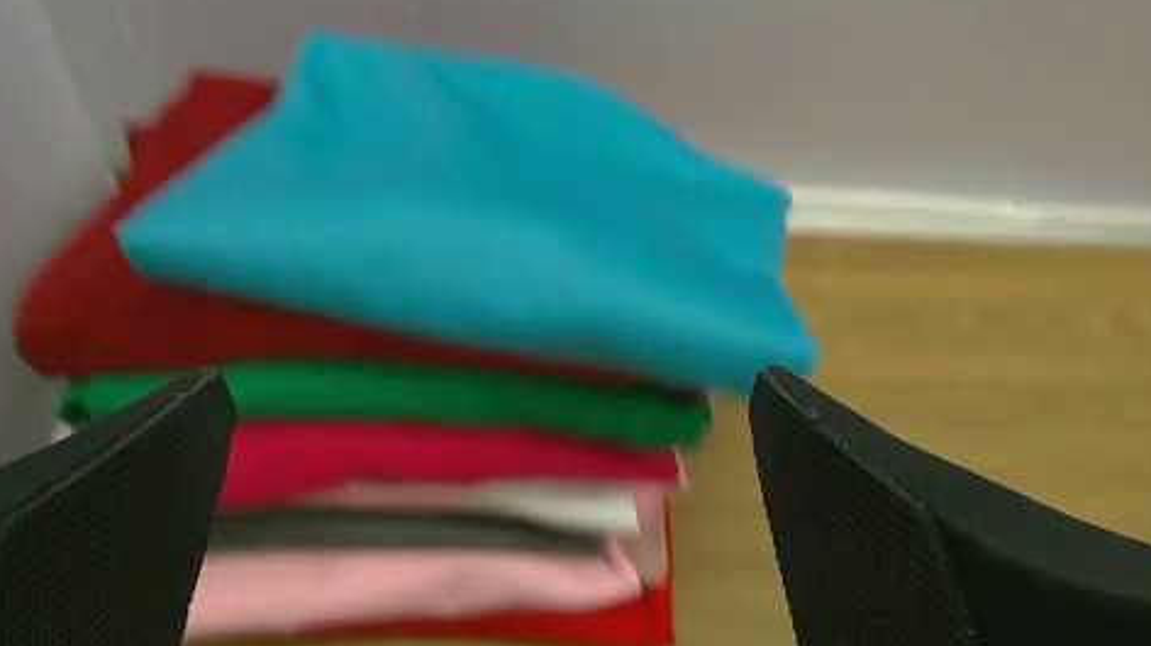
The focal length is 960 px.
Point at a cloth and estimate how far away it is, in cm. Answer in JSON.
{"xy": [479, 203], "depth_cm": 33.8}
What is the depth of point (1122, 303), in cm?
62.3
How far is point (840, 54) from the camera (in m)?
0.563
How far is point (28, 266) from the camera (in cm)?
51.8
